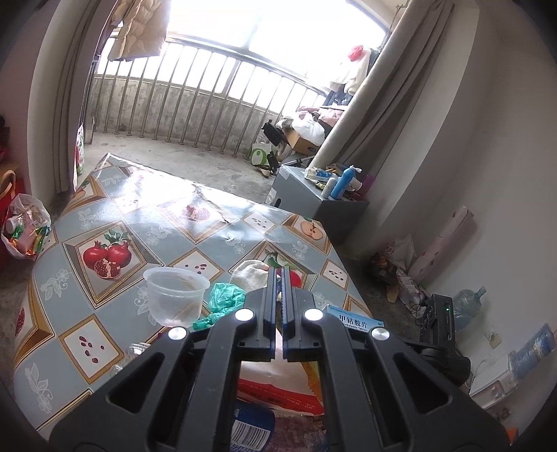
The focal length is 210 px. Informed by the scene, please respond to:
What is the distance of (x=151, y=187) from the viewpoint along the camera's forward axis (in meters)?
0.430

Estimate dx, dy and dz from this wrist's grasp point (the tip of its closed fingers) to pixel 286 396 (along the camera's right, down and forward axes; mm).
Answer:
(6, 116, 8)

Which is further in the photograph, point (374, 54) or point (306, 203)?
point (374, 54)

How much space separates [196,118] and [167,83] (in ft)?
1.656

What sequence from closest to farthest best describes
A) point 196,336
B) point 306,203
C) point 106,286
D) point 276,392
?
1. point 196,336
2. point 276,392
3. point 106,286
4. point 306,203

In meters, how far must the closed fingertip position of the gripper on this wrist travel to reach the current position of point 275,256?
0.299

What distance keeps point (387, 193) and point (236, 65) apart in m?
1.778

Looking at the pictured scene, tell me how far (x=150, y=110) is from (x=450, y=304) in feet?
7.846

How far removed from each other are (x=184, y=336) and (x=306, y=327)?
1.78 inches

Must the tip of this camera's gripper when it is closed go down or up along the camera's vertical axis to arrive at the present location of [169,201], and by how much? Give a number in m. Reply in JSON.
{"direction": "up", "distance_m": 0.079}

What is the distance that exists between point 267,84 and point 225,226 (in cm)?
199.9

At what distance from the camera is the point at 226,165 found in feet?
6.406

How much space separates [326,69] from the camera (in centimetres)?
191.4

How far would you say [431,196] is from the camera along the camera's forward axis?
137.4 cm

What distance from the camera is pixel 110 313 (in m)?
0.189

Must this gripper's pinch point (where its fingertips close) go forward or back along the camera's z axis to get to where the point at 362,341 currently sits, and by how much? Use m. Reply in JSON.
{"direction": "back", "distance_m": 0.063}

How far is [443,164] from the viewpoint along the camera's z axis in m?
1.198

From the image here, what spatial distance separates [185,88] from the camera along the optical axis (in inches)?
63.98

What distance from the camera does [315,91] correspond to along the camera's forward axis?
2.031 metres

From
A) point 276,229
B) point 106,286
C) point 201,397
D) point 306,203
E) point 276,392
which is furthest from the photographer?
point 306,203

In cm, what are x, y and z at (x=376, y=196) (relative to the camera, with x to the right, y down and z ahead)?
(70.6, -18.0, 144.3)

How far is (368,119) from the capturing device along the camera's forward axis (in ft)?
4.151

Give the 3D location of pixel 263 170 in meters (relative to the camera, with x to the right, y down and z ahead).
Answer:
(-0.169, -0.510, 2.106)

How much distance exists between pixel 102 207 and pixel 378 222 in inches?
59.27

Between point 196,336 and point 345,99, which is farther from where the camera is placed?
point 345,99

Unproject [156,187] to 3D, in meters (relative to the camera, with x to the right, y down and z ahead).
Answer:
(-0.288, -0.079, 0.436)

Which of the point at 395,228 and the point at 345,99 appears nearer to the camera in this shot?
the point at 395,228
